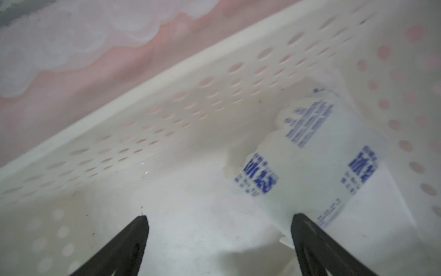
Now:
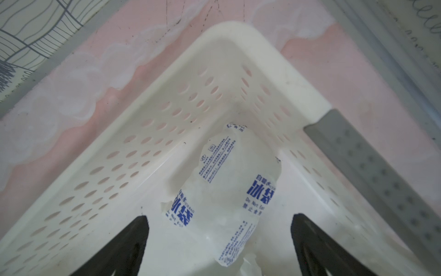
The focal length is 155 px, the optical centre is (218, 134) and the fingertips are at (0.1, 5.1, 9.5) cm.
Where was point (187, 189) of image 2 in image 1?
[268, 153]
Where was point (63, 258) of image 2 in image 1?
[80, 190]
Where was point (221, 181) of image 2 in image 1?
[317, 147]
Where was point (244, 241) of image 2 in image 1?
[329, 223]
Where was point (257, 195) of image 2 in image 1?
[358, 170]
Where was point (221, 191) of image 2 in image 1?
[317, 158]
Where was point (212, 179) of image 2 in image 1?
[304, 143]
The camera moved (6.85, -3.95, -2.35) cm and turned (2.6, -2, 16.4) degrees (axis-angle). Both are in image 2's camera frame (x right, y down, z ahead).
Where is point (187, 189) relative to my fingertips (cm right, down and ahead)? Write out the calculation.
Match in image 1: (268, 153)
Lens distortion: small
Corrected for the turn = (268, 153) rotated by (-2.6, 2, -16.4) degrees = (279, 144)
Disparity in x = 279 - 187 = 92 px
Pixels from centre = 279 - 218 = 61 px
Depth = (focal length * move right - pixels from centre * move ahead) / disparity = (155 * 6.85 - 61 * (-2.35)) / 92 = (1061.75 - (-143.35)) / 92 = 1205.1 / 92 = 13.1 cm
Right of the camera ≈ -2.6 cm
Down from the camera ≈ 4.3 cm
Offset = (right, down, depth) - fingertips = (-2.6, 4.3, 13.1) - (0.1, 5.1, 9.5) = (-2.7, -0.8, 3.6) cm
Between the fingers? no
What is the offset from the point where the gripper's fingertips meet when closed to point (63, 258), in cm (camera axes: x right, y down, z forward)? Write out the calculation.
Match in image 1: (80, 190)
Lens distortion: small
Corrected for the turn = (80, 190) rotated by (-2.6, 2, -16.4) degrees = (108, 232)
Disparity in x = 108 - 63 = 45 px
Pixels from centre = 108 - 218 = -110 px
Depth = (focal length * move right - pixels from centre * move ahead) / disparity = (155 * 6.85 - (-110) * (-2.35)) / 45 = (1061.75 - 258.5) / 45 = 803.25 / 45 = 17.9 cm
Right of the camera ≈ -18.0 cm
Down from the camera ≈ 13.4 cm
Offset = (right, down, depth) - fingertips = (-18.0, 13.4, 17.9) - (0.1, 5.1, 9.5) = (-18.1, 8.3, 8.4) cm
Between the fingers? no
